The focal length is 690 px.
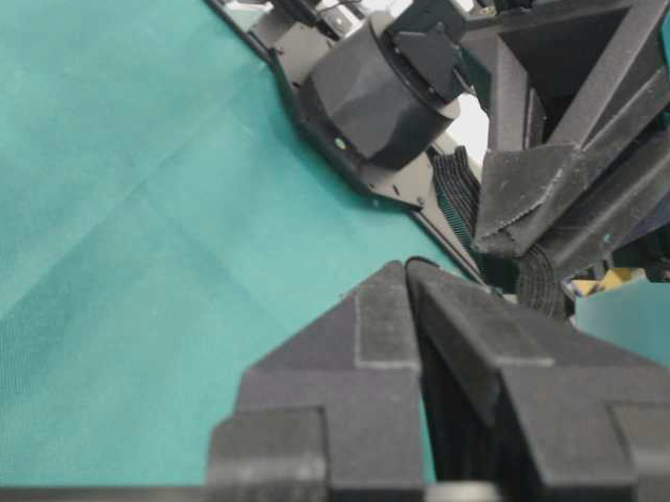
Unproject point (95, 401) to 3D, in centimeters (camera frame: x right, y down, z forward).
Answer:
(-11.0, 6.9, 31.3)

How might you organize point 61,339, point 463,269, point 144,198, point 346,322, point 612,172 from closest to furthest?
point 346,322 → point 612,172 → point 61,339 → point 144,198 → point 463,269

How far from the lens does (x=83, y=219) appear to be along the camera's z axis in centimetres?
36.9

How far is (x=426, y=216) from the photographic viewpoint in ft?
2.106

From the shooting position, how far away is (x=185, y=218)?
42.5 centimetres

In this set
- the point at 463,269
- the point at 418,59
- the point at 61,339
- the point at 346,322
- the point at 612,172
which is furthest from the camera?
the point at 463,269

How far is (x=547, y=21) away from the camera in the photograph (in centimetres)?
20.8

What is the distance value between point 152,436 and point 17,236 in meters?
0.118

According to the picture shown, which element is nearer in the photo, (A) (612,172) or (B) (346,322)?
(B) (346,322)

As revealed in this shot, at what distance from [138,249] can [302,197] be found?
6.97 inches

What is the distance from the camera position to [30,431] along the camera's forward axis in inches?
11.18

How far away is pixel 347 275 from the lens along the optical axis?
1.694 feet

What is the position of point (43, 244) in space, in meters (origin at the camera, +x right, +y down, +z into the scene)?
(-0.145, -0.003, 0.342)

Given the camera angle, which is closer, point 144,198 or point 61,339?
point 61,339

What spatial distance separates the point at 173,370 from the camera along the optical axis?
35.4 cm

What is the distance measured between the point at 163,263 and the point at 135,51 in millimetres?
184

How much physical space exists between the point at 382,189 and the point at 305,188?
0.077 meters

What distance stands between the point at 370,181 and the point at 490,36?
35.8cm

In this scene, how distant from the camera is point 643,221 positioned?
0.661 ft

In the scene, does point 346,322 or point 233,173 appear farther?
point 233,173

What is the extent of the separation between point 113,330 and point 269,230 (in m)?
0.162

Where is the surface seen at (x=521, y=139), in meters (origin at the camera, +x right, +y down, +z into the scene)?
(0.053, -0.032, 0.197)

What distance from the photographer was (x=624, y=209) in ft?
0.627
